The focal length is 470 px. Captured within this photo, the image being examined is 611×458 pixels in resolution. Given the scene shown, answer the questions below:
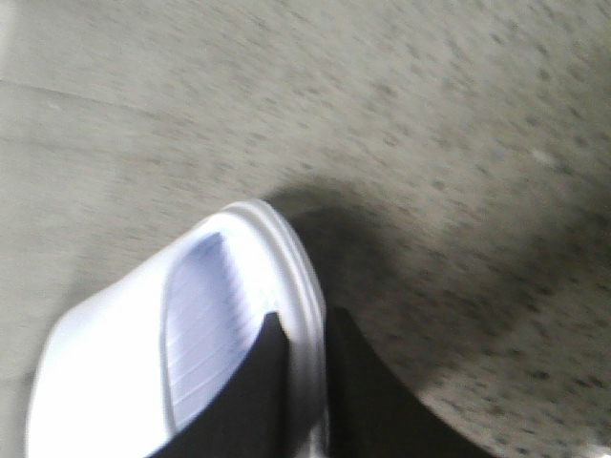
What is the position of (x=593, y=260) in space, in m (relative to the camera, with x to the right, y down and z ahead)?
(0.068, 0.010, 0.114)

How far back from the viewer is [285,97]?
0.615 feet

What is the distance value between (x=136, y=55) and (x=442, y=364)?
238 mm

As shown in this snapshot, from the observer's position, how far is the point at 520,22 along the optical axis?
4.92 inches

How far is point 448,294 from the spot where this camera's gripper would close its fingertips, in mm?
47

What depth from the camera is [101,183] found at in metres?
0.31

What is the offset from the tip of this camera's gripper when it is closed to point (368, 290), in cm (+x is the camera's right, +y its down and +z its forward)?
(1.9, -0.7, 4.1)

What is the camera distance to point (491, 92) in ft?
0.43

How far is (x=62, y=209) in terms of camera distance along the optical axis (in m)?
0.35

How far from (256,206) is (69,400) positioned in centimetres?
11.2

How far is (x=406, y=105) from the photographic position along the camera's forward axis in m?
0.15

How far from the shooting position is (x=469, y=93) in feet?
0.44

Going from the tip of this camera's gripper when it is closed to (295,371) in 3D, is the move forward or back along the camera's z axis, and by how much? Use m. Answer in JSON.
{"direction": "back", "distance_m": 0.032}

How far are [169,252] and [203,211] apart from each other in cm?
3.9

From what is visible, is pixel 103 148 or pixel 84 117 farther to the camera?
pixel 84 117

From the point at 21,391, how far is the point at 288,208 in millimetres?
372

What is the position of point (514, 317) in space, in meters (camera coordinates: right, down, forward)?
(0.055, 0.026, 0.126)

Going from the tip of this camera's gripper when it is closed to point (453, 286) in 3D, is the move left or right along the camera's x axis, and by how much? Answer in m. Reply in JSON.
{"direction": "right", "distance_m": 0.042}

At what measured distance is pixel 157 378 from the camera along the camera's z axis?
5.98 inches

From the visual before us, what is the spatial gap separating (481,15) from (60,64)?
0.33 metres

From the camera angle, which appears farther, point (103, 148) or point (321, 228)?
point (103, 148)

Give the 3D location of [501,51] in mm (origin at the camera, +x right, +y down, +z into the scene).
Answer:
(53, -46, 129)

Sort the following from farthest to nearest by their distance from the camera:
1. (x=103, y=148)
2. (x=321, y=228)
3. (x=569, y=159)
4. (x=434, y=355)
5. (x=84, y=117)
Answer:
1. (x=84, y=117)
2. (x=103, y=148)
3. (x=321, y=228)
4. (x=434, y=355)
5. (x=569, y=159)

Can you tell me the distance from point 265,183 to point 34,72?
1.019 feet

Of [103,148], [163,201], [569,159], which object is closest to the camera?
[569,159]

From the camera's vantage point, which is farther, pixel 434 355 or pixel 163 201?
pixel 163 201

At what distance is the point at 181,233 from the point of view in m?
0.24
